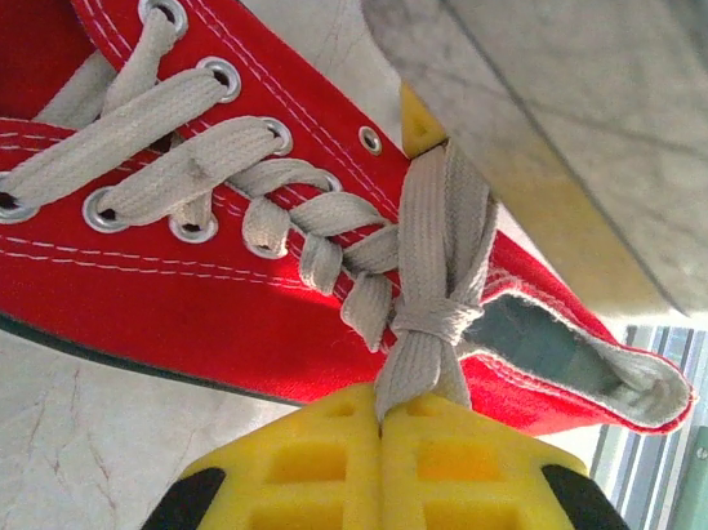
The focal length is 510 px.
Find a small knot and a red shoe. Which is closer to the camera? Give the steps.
Small knot: at (442, 317), depth ≈ 8.9 cm
Red shoe: at (191, 303), depth ≈ 11.4 cm
Depths: 8.9 < 11.4
Closer: small knot
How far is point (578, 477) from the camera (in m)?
0.061
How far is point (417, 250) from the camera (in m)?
0.097
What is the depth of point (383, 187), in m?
0.123
